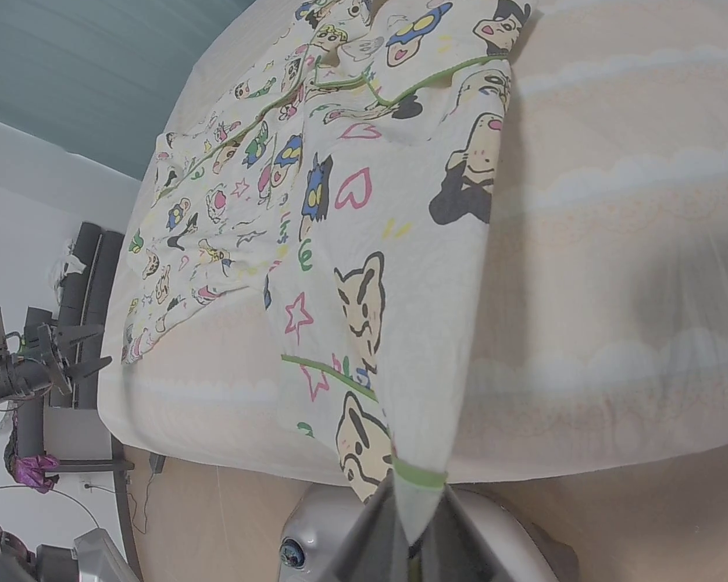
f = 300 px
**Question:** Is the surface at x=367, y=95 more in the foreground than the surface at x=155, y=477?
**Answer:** Yes

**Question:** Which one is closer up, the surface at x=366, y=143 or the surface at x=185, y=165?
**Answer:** surface at x=366, y=143

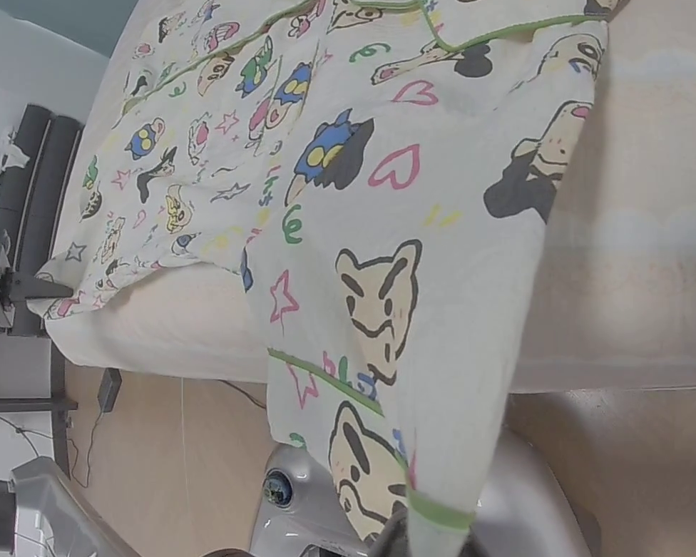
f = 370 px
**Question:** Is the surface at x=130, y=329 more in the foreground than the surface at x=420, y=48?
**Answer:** No

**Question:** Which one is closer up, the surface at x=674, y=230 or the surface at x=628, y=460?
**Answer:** surface at x=674, y=230

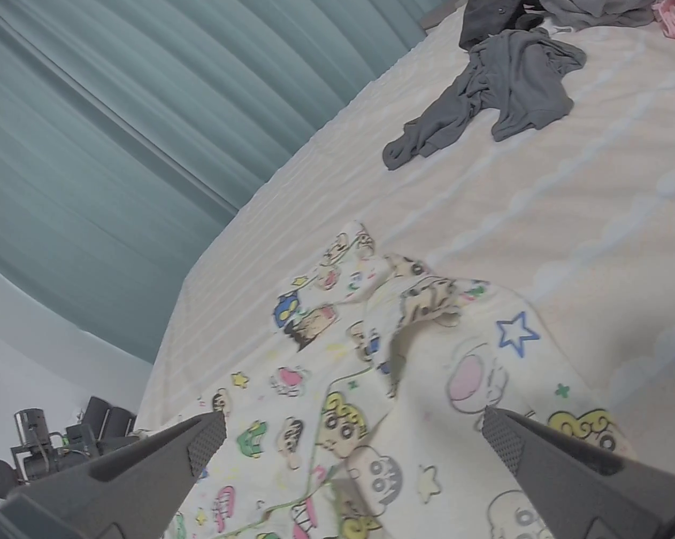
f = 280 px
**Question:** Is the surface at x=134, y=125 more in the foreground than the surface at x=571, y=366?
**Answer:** No

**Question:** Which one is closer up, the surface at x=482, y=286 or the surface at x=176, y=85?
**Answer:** surface at x=482, y=286

